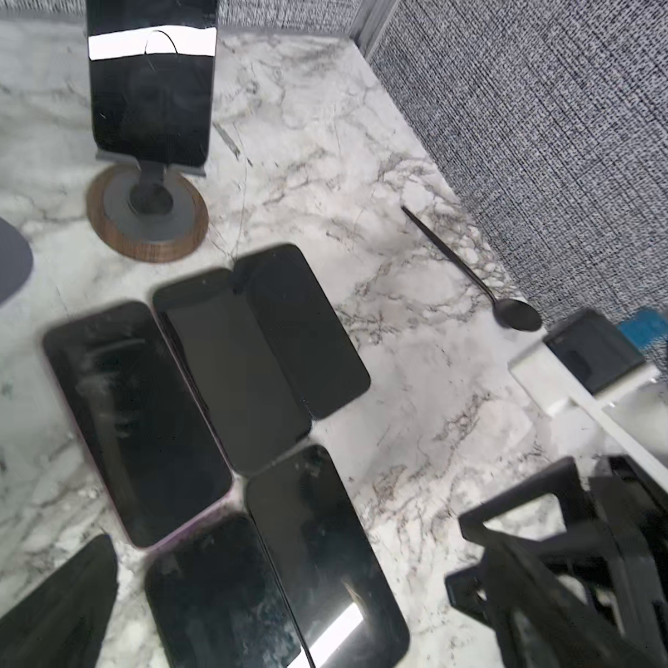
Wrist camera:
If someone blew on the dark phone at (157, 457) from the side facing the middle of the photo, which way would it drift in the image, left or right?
left
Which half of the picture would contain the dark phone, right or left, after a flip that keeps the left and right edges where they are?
left
